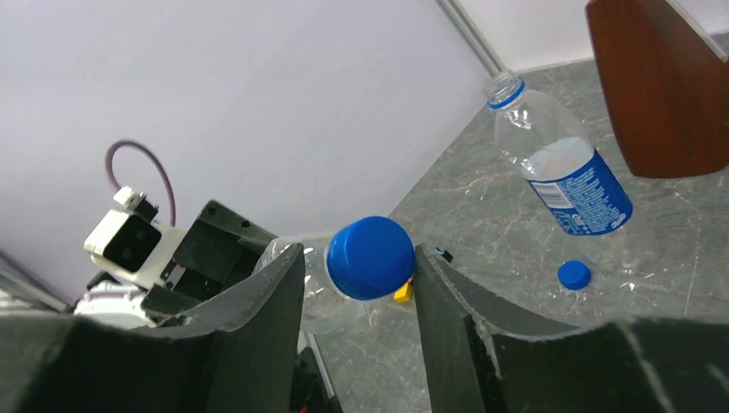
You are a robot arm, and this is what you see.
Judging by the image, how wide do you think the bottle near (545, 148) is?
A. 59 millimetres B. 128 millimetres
A
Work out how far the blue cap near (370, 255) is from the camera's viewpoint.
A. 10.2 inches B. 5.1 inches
B
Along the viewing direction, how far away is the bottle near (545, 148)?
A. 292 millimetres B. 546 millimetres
A
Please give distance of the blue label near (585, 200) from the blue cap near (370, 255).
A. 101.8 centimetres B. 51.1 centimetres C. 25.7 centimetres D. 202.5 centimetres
C
